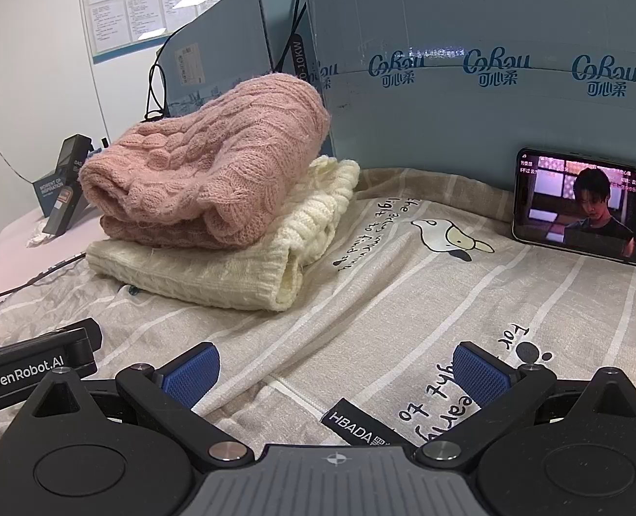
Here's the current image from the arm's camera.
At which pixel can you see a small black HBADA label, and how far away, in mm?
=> <361, 426>, 139mm
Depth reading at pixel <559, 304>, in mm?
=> 164mm.
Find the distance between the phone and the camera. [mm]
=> 191mm.
